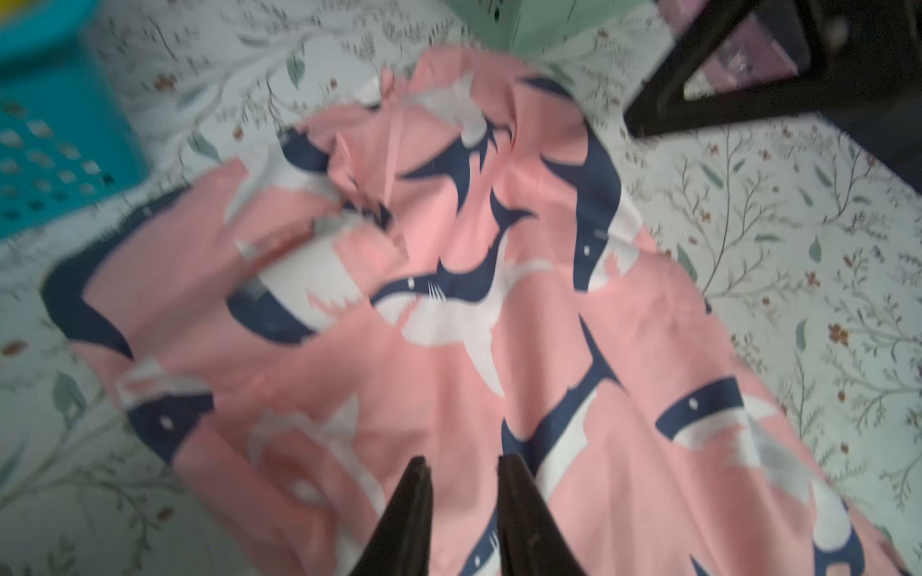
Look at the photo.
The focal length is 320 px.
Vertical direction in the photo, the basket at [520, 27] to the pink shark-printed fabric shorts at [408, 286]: down.
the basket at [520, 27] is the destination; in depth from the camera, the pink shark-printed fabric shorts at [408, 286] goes farther
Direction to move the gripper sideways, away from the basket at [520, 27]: left.
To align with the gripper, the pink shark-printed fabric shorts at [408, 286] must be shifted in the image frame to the right.
